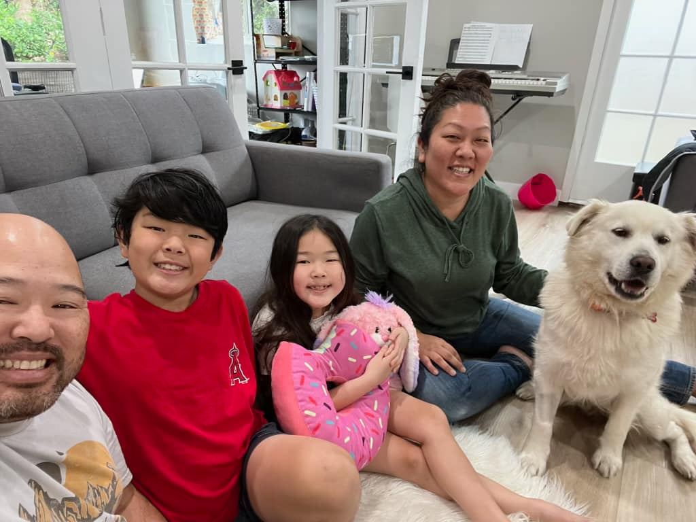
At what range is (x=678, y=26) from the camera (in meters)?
3.24

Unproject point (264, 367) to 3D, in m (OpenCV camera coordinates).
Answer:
(-0.20, 0.26, 1.08)

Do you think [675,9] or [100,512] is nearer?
[100,512]

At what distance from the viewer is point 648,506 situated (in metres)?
1.19

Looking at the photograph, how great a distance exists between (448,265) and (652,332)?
56 centimetres

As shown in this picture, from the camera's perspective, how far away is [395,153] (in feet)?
10.3

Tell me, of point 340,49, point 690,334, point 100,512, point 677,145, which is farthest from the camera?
point 340,49

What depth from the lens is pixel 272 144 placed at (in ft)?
7.54

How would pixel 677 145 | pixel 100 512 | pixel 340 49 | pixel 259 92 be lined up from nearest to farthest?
pixel 100 512
pixel 677 145
pixel 340 49
pixel 259 92

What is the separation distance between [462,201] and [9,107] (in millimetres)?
1440

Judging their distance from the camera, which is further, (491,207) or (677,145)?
(677,145)

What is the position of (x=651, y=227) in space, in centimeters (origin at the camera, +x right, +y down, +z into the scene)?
(74, -8, 110)

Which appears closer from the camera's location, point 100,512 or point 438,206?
point 100,512

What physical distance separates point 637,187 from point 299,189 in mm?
2087

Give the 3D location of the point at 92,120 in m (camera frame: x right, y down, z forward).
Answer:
(-0.92, -0.50, 1.62)

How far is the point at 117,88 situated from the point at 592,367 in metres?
2.46

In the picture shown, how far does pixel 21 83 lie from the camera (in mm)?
1987

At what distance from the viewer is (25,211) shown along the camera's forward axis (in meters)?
1.39

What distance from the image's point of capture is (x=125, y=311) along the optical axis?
82cm

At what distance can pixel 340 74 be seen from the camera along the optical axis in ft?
11.0

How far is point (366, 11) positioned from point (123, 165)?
214 cm

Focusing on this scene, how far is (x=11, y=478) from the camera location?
0.54 meters

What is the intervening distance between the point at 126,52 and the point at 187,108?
62 cm
